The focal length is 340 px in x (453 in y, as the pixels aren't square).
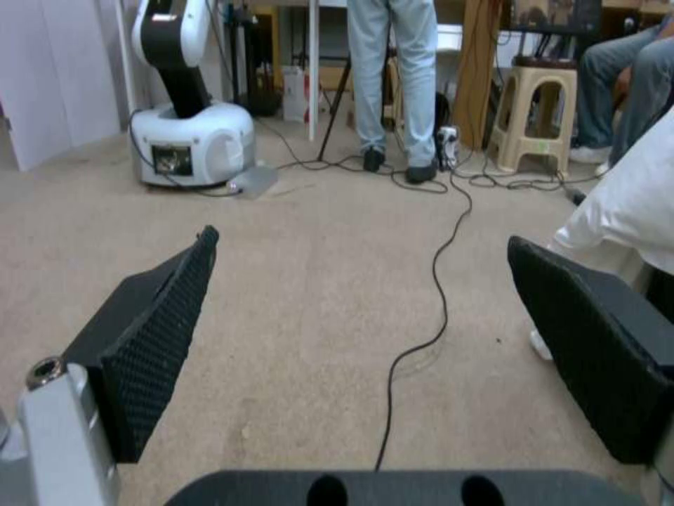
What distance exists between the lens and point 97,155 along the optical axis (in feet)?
6.24

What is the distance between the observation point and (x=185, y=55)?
1343 millimetres

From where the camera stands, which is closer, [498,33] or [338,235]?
[338,235]

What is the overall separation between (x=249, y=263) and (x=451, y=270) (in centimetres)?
62.8

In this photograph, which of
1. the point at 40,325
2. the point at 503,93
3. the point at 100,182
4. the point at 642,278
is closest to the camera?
the point at 642,278

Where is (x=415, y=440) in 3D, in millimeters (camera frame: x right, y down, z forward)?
(138, 247, 617)

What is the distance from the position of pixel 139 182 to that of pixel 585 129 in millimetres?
2582

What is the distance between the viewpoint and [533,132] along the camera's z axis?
1976 mm

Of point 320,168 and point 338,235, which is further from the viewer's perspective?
point 320,168

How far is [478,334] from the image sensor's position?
2.786 ft

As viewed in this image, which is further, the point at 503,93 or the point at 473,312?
the point at 503,93

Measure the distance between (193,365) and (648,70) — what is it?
213.6 cm

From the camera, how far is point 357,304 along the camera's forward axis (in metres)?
0.92

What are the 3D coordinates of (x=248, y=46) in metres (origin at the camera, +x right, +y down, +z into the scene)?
(-0.810, -1.423, 3.113)

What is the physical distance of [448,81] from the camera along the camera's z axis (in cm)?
286.9

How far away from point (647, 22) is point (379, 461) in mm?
2637

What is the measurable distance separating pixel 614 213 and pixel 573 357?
61.2cm

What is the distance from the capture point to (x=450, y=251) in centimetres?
117.6

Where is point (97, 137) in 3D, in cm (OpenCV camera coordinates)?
(-150.9, -55.9, 214.5)

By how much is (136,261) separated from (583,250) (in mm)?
1162

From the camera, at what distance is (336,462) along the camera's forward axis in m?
0.58

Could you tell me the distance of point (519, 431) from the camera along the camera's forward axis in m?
0.64

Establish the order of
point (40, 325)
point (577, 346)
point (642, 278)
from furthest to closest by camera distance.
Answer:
point (40, 325)
point (642, 278)
point (577, 346)
